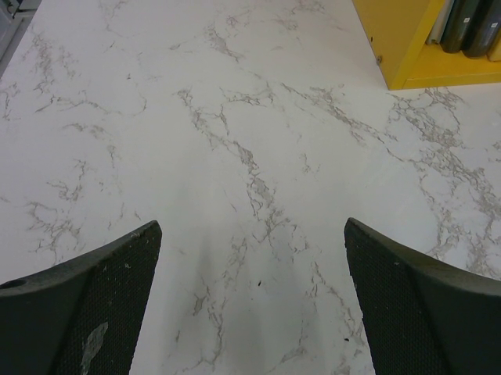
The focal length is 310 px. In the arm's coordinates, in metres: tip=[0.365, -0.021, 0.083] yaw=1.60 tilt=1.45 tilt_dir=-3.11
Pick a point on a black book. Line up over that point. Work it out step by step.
Black book: pixel (459, 25)
Going straight down, the gripper lands at: (257, 271)
Error right in the picture: about 0.184 m
Error up in the picture: about 0.202 m
Picture right, in the arm's axes = (cos(yaw), sin(yaw)) = (cos(1.60), sin(1.60)) = (-0.029, 1.000)
Picture up, in the arm's axes = (-sin(yaw), cos(yaw)) = (-1.000, -0.029)
Move = error right * picture right + error up * picture up = 0.184 * (-0.029, 1.000) + 0.202 * (-1.000, -0.029) = (-0.207, 0.178) m
New position = tip + move = (0.365, -0.021) + (-0.207, 0.178) = (0.158, 0.157) m
Length of the move = sqrt((-0.207)^2 + 0.178^2) = 0.273 m
Lined up before moving (within 0.02 m)? 0.273 >= 0.02, so no
